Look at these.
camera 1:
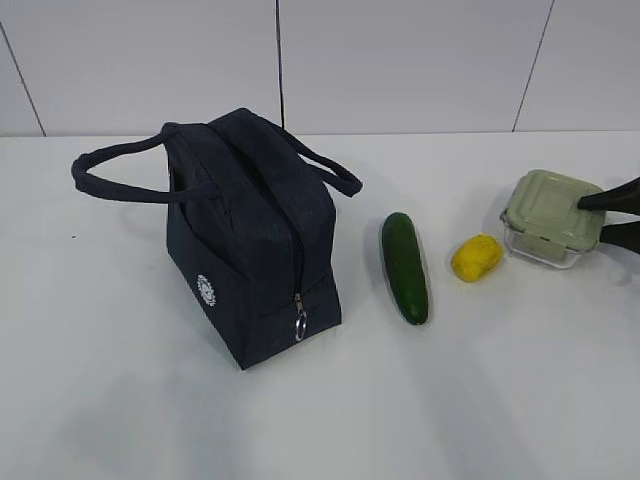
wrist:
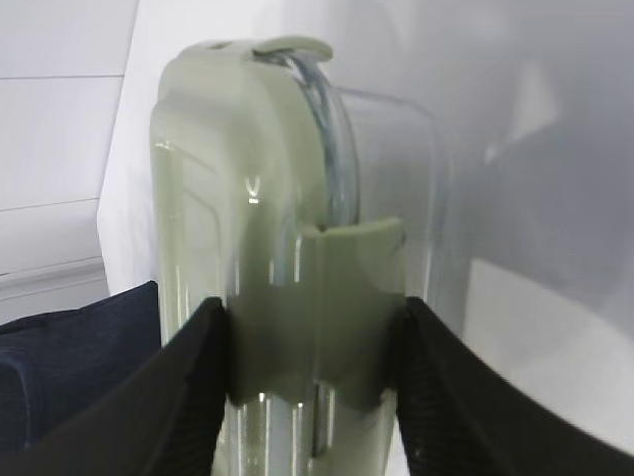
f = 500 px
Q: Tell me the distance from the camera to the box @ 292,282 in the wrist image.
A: About 0.094 m.
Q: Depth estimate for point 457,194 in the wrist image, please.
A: Close to 0.142 m.
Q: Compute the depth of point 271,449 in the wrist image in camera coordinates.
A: Close to 0.107 m.
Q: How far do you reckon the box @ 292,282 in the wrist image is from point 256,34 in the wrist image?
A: That's roughly 0.174 m.
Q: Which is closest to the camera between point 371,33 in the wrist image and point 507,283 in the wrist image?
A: Point 507,283 in the wrist image, I think.
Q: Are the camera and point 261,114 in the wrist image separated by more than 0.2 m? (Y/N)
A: N
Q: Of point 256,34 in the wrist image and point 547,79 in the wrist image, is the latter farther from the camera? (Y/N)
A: N
